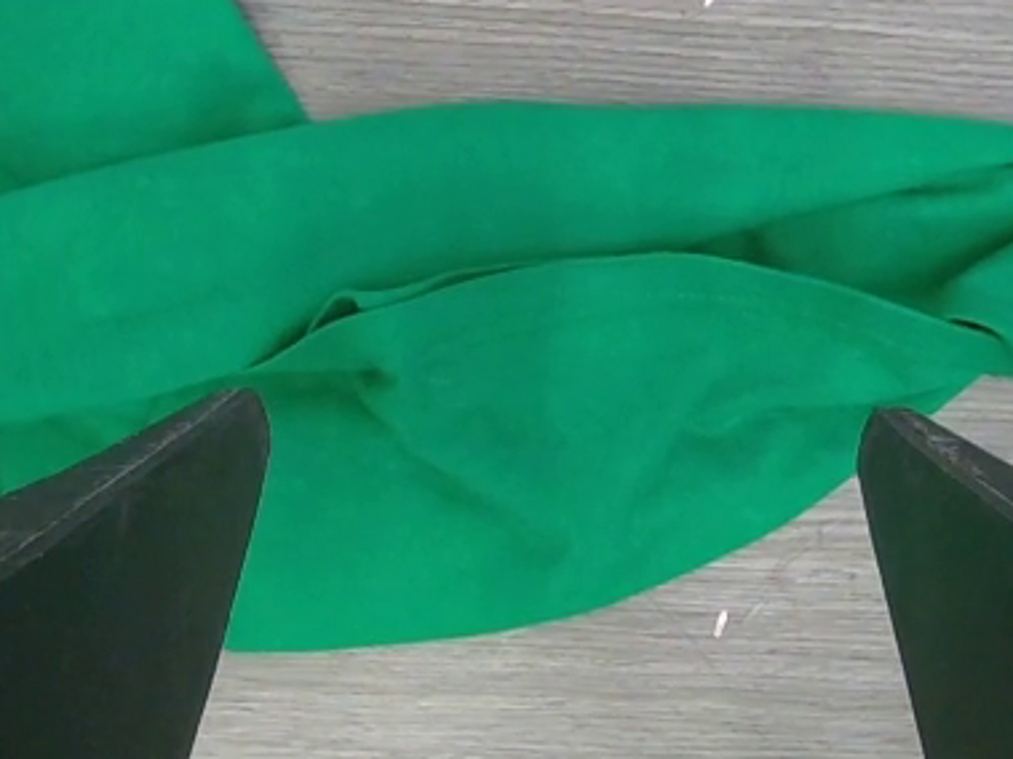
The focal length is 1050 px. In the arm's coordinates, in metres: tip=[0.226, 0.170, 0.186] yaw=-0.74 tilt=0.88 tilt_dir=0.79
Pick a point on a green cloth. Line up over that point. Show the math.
Green cloth: at (562, 348)
Going straight down, the gripper lands at: (544, 368)
Offset right in the picture ≈ 0.005 m
Offset up in the picture ≈ 0.006 m
Picture right, in the arm's axes = (cos(yaw), sin(yaw)) = (cos(-0.74), sin(-0.74)) = (0.738, -0.674)
Picture up, in the arm's axes = (-sin(yaw), cos(yaw)) = (0.674, 0.738)
Move = offset right × picture right + offset up × picture up = 0.005 × (0.738, -0.674) + 0.006 × (0.674, 0.738) = (0.008, 0.001) m
Target = tip + move = (0.226, 0.170) + (0.008, 0.001) = (0.234, 0.171) m
Length of the move = √(0.008² + 0.001²) = 0.008 m
Lined up before moving (within 0.02 m)? 0.008 < 0.02, so yes
